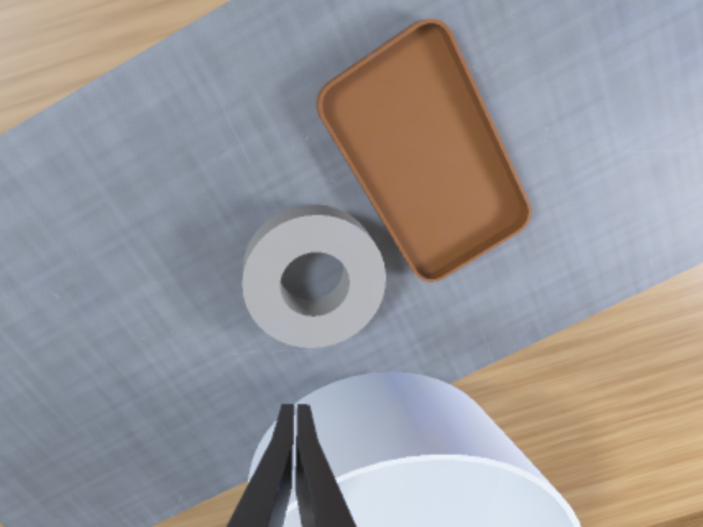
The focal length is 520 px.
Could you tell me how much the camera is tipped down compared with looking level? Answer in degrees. About 67 deg.
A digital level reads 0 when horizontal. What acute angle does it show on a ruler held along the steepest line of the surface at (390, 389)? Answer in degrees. About 83 deg.
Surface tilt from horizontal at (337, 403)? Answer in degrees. About 83 deg.
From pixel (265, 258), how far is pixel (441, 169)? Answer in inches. About 3.6 inches.
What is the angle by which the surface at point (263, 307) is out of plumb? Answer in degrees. About 90 deg.
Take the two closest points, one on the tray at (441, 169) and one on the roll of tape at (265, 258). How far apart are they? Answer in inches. About 0.3 inches.
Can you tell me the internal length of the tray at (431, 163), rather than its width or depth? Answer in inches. About 4.0 inches.
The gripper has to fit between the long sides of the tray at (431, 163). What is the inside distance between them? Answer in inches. About 2.3 inches.
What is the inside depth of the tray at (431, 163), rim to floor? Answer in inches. About 0.3 inches.
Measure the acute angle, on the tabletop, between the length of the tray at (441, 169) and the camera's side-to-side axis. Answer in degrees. About 59 deg.
